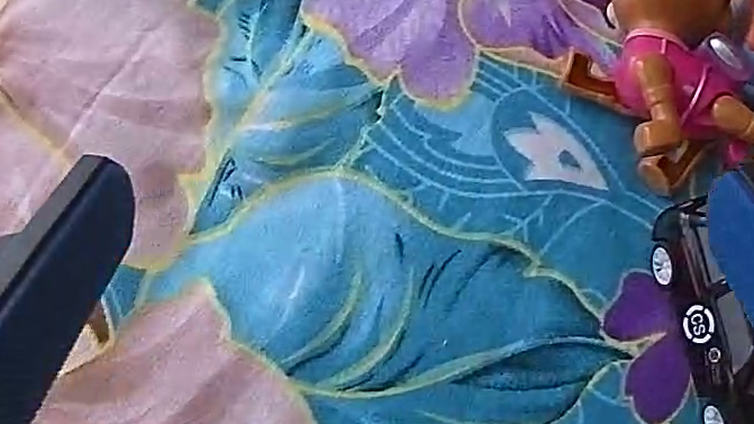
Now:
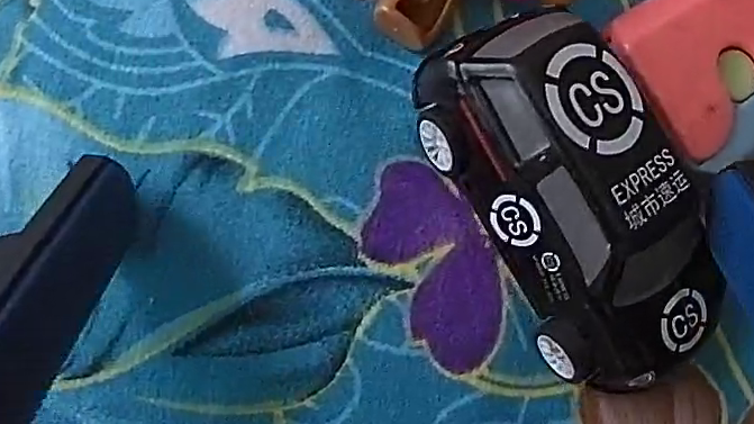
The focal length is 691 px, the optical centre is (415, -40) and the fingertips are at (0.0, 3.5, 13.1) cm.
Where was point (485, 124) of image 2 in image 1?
[694, 254]
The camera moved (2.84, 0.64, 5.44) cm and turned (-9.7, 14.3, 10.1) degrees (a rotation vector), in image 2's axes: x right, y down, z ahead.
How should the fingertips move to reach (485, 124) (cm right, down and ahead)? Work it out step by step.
Same point in image 1: (694, 254)
Lens distortion: too large to triangulate
Estimated depth: about 10.7 cm
Right of the camera = (x - centre x) * depth / focal length = (485 - 415) * 10.7 / 691 = 1.1 cm
Down from the camera = (y - centre y) * depth / focal length = (124 - (-40)) * 10.7 / 691 = 2.5 cm
From the fingertips = (right, down, depth) - fingertips = (1.1, 2.5, 10.7) - (0.0, 3.5, 13.1) = (1.1, -1.0, -2.4) cm
Between the fingers? maybe
